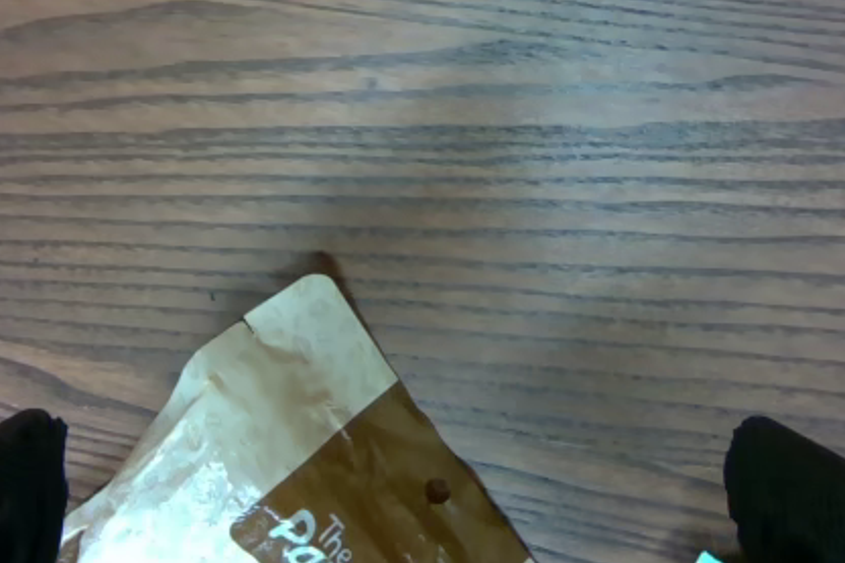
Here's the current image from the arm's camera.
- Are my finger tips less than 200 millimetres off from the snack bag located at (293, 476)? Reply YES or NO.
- YES
